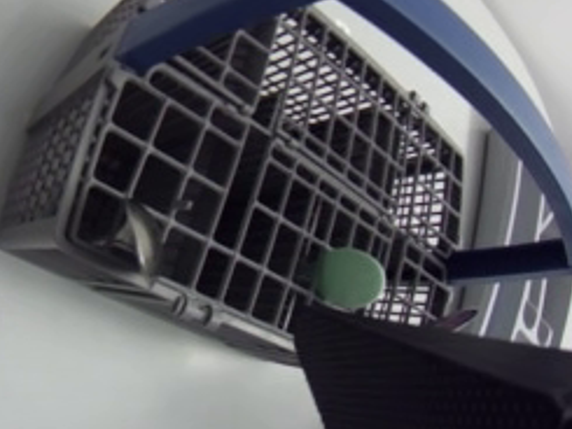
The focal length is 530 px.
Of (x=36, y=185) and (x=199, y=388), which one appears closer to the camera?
(x=36, y=185)

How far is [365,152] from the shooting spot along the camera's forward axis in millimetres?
250

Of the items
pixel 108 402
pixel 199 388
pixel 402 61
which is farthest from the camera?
pixel 402 61

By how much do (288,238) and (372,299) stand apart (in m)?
0.043

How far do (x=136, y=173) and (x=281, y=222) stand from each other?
64mm

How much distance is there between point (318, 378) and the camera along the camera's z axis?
117 mm

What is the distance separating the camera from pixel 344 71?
24.4cm

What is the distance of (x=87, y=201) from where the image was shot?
0.517 ft

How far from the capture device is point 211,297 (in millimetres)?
196

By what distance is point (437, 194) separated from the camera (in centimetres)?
31.4

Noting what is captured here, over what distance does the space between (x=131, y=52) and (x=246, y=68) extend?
0.197 feet

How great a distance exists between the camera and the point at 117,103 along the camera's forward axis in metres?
0.166

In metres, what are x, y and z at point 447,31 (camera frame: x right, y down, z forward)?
(0.043, -0.045, 0.125)

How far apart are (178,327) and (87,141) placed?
0.176 m

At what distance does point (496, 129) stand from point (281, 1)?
0.237ft

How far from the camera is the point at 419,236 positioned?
0.274m

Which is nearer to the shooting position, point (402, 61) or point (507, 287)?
point (402, 61)

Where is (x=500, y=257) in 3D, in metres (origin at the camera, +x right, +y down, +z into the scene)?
(0.113, 0.023, 0.260)

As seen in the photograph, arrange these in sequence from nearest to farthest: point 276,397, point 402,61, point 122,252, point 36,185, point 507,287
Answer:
point 122,252, point 36,185, point 276,397, point 402,61, point 507,287

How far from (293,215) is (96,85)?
9.7 cm

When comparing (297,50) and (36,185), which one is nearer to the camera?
(36,185)

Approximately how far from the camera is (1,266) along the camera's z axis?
23.8 centimetres

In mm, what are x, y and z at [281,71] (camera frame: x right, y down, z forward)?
(-1, -61, 224)
